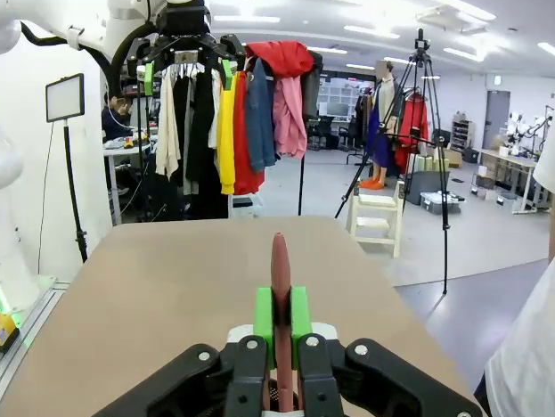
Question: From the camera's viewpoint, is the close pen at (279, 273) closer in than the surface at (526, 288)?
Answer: Yes

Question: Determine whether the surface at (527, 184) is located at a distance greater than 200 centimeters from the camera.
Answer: Yes

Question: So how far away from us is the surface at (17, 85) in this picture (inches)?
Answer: 36.5 inches

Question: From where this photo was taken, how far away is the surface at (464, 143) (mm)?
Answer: 5952 millimeters

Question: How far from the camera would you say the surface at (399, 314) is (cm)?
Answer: 47.1 centimeters

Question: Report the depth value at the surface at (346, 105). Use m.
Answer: 5.691 meters

